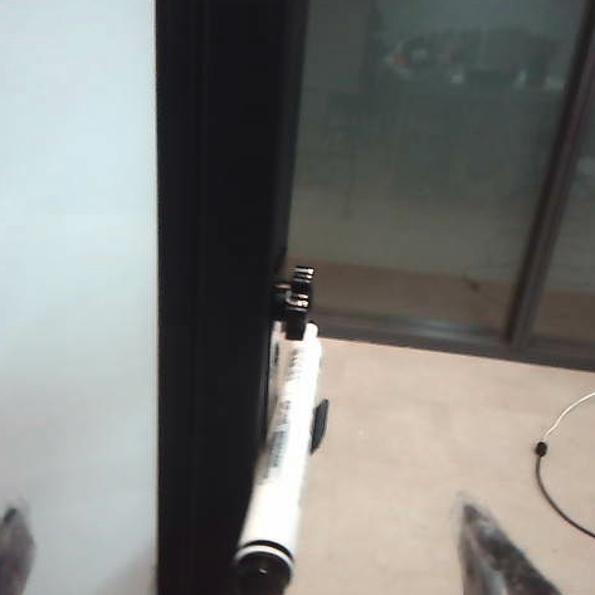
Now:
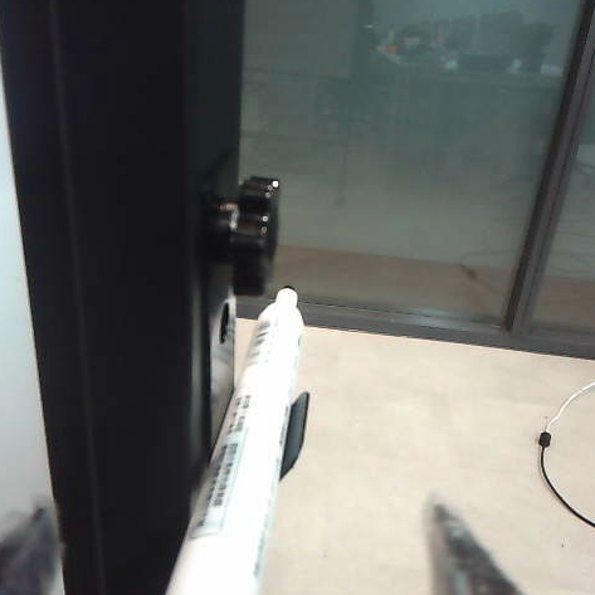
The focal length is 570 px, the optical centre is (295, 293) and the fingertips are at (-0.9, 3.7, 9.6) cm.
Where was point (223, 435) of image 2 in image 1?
[273, 426]
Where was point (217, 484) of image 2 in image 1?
[273, 454]
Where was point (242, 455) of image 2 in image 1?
[288, 439]
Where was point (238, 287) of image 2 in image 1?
[288, 336]
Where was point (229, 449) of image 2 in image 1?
[279, 434]
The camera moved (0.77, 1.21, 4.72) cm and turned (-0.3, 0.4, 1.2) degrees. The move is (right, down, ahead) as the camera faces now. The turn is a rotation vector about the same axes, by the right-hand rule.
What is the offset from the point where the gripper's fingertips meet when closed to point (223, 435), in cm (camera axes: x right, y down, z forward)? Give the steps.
In image 1: (273, 426)
Lens distortion: small
With the camera's turn undone = (273, 426) rotated by (0.3, -0.4, -1.2) degrees = (272, 423)
Disparity in x = 272 - 223 = 49 px
Pixels from centre = 272 - 295 = -23 px
Depth = (focal length × move right - pixels from centre × move ahead) / disparity = (570 × 0.77 - (-23) × 4.72) / 49 = (438.9 - (-108.56)) / 49 = 547.46 / 49 = 11.2 cm
Right of the camera = (x - centre x) × depth / focal length = (223 - 295) × 11.2 / 570 = -1.4 cm
Down from the camera = (y - centre y) × depth / focal length = (435 - 293) × 11.2 / 570 = 2.8 cm
Offset = (right, down, depth) - fingertips = (-1.4, 2.8, 11.2) - (-0.9, 3.7, 9.6) = (-0.5, -0.9, 1.6) cm
Between the fingers? no
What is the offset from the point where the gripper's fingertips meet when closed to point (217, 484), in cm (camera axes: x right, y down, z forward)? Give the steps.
In image 1: (273, 454)
Lens distortion: small
With the camera's turn undone = (273, 454) rotated by (0.3, -0.4, -1.2) degrees = (272, 451)
Disparity in x = 272 - 217 = 55 px
Pixels from centre = 272 - 295 = -23 px
Depth = (focal length × move right - pixels from centre × move ahead) / disparity = (570 × 0.77 - (-23) × 4.72) / 55 = (438.9 - (-108.56)) / 55 = 547.46 / 55 = 10.0 cm
Right of the camera = (x - centre x) × depth / focal length = (217 - 295) × 10.0 / 570 = -1.4 cm
Down from the camera = (y - centre y) × depth / focal length = (484 - 293) × 10.0 / 570 = 3.4 cm
Offset = (right, down, depth) - fingertips = (-1.4, 3.4, 10.0) - (-0.9, 3.7, 9.6) = (-0.5, -0.3, 0.4) cm
Between the fingers? maybe
